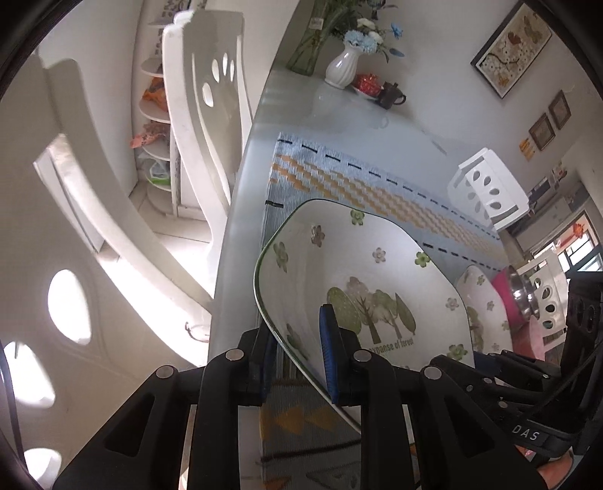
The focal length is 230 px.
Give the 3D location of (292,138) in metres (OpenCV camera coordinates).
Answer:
(-0.010, -0.166, 0.313)

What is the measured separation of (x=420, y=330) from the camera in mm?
159

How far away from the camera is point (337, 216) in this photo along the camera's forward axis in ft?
0.551

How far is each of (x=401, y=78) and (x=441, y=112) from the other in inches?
10.14

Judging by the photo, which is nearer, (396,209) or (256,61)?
(396,209)

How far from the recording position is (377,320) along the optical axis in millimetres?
151

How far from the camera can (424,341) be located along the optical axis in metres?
0.155

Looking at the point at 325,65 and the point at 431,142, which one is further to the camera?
the point at 431,142

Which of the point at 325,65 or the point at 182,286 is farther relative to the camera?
the point at 325,65

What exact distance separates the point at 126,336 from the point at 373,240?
0.930 metres

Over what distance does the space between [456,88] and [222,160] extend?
3.249 feet

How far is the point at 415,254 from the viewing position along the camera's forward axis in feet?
0.621

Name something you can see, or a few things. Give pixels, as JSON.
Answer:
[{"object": "metal bowl", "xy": [516, 298]}]

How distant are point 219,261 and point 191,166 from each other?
7.00 inches

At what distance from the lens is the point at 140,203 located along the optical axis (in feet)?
3.100

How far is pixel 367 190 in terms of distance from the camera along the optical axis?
317 millimetres

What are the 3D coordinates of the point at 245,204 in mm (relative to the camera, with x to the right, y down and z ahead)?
(-52, -46, 220)

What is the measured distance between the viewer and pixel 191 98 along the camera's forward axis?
0.699ft
